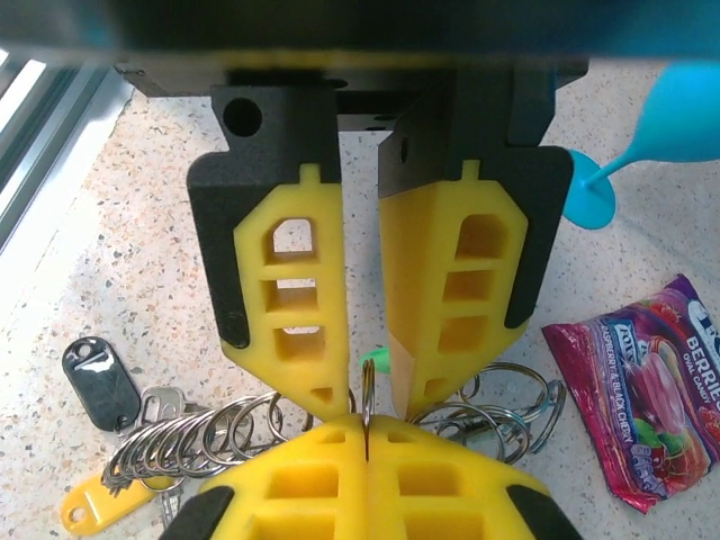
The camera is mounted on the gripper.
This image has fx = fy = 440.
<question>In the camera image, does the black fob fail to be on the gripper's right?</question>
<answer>Yes.</answer>
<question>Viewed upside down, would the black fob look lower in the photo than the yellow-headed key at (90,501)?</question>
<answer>Yes.</answer>
